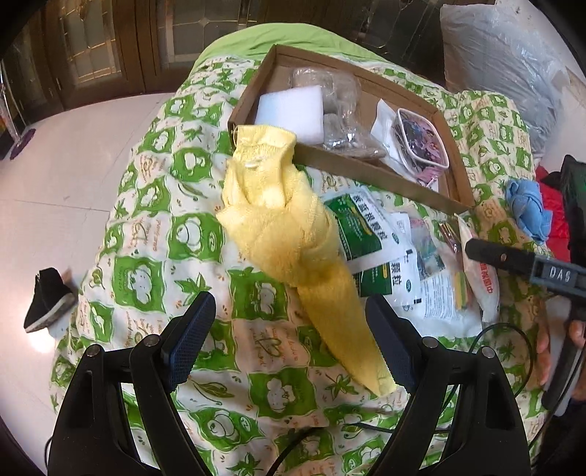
(1) Verify: the surface at (459,325) has smaller depth from the camera than the surface at (470,199). Format: JSON
Solution: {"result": true}
(2) Quick one: depth of the surface at (147,255)? (Unit: cm) Format: JSON
Solution: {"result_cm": 13.6}
(3) Okay, the surface at (123,107) versus the surface at (274,223): which one's closer to the camera? Format: JSON
Solution: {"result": "surface at (274,223)"}
(4) What's the length of the vector from the surface at (147,255) to the surface at (459,325)? (Unit: cm) Format: JSON
Solution: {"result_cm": 28.7}
